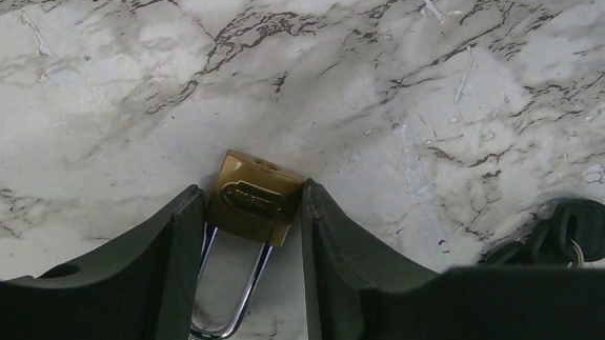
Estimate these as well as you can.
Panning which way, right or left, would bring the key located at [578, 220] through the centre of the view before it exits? Right.
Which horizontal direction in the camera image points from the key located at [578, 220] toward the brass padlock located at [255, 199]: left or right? Left.
